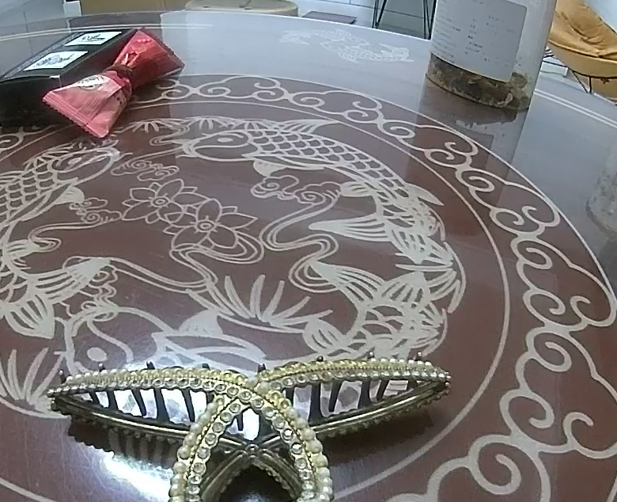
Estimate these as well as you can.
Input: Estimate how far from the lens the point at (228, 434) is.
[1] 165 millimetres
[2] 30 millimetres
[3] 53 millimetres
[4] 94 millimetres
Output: 4
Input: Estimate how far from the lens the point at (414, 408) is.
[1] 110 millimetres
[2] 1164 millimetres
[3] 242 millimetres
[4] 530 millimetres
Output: 1
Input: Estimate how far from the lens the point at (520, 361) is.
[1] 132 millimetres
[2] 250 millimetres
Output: 1
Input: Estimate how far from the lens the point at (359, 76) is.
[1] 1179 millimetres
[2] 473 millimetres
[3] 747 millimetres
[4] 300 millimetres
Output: 4
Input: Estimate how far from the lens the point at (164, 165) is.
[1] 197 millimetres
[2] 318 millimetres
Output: 1
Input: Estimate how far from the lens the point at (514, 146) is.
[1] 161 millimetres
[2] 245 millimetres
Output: 2
